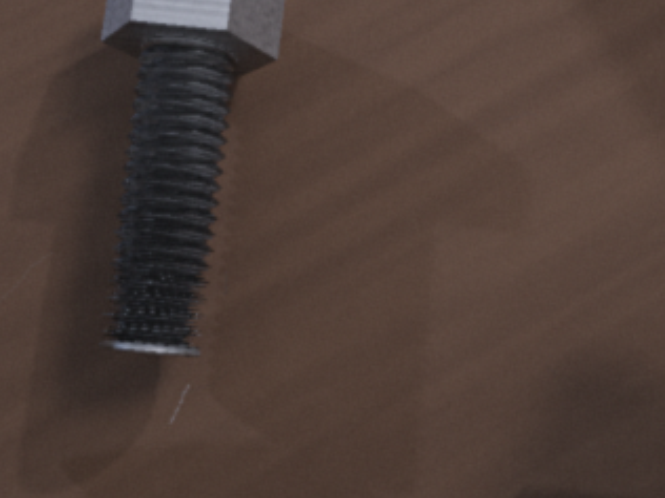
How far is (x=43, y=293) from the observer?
0.409 feet

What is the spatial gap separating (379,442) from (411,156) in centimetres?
3.7

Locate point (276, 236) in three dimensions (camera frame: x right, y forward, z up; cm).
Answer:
(-0.7, 12.6, 0.2)

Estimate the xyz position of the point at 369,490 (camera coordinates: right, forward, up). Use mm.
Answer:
(5, 123, -30)

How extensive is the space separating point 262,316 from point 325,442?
0.02 metres

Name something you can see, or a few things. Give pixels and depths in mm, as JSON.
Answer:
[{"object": "bin", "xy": [390, 179], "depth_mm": 127}, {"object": "bolt", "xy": [177, 129], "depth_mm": 112}]

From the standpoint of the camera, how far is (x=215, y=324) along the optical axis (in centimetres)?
12.5

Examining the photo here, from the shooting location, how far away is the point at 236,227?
126mm

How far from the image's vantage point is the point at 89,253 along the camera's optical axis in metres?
0.12

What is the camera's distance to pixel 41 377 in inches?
4.87

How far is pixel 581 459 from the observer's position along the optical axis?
0.12m

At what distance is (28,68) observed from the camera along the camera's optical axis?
0.13 meters

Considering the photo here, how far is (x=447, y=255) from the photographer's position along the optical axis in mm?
126
